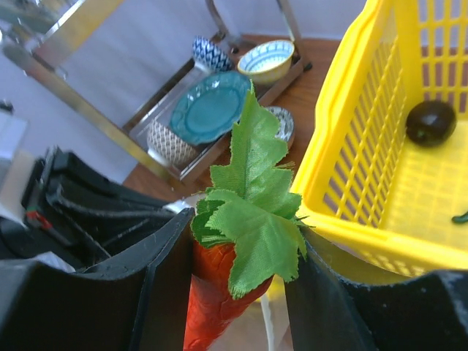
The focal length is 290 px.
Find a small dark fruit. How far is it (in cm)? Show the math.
Pixel: (430, 123)
Endpoints: (431, 100), (431, 147)
Size in the image = 147 - 100 = 47 px
True size ≈ 6.5 cm
Depth = focal length * true size / size in the image = 290 * 6.5 / 47 = 40.1 cm
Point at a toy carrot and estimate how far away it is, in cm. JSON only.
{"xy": [215, 299], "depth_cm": 12.8}
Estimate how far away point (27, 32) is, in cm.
35.1
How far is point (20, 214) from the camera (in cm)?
19.9
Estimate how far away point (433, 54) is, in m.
0.358
